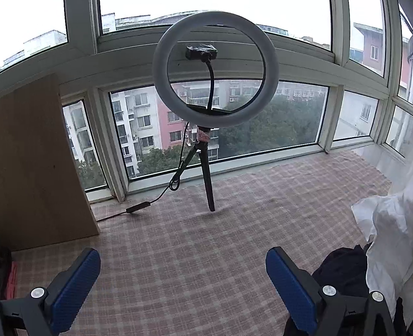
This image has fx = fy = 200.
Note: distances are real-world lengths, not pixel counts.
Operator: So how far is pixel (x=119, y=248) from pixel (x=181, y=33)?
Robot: about 473 mm
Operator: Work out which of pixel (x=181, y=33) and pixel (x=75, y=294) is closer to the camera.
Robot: pixel (x=75, y=294)
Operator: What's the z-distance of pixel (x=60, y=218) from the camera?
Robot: about 381 mm
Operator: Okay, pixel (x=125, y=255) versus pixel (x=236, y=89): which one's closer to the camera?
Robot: pixel (x=125, y=255)
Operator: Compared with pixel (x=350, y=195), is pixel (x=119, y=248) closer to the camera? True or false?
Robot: true
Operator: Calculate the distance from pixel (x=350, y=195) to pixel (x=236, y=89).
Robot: about 533 mm
